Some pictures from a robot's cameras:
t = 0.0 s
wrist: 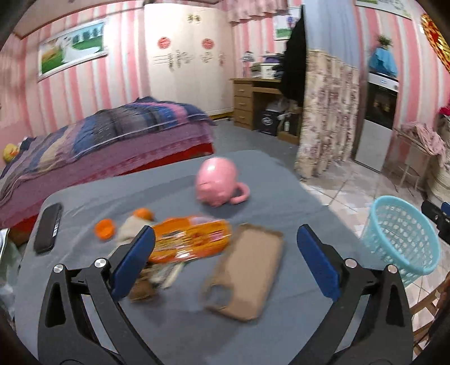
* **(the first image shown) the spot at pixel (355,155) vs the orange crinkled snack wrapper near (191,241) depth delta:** 1.289 m
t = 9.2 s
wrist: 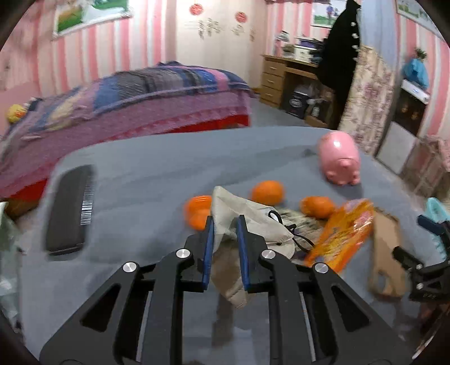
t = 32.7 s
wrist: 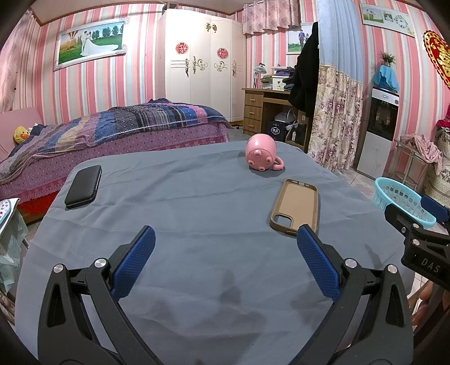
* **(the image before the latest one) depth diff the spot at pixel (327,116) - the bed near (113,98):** 0.902 m
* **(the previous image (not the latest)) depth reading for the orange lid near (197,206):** 0.195 m
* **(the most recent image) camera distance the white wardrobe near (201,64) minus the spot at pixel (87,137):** 1.536 m
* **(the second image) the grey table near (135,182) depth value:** 0.225 m
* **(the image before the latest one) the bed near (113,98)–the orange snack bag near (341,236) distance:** 1.066 m
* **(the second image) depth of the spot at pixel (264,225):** 0.139 m
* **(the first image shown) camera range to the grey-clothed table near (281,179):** 0.398 m
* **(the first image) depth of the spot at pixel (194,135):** 1.270 m
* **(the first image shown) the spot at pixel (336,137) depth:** 1.180 m
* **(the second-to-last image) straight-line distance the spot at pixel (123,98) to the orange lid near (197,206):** 0.891 m
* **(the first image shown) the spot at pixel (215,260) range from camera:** 0.232 m
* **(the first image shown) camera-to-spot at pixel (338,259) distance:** 0.066 m
